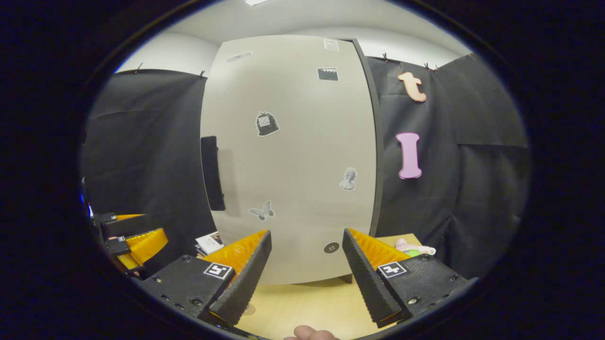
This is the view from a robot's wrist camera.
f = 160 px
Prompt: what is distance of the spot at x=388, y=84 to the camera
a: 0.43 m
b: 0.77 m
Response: b

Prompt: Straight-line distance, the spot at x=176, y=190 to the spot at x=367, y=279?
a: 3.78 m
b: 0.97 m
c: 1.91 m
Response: b

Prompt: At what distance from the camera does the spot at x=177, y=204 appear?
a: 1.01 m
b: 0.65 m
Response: b

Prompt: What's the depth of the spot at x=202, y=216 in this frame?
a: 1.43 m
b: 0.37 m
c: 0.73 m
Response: c

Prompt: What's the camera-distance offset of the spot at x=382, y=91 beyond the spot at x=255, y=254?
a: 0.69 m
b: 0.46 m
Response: a

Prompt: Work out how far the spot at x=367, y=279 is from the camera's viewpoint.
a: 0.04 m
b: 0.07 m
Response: b

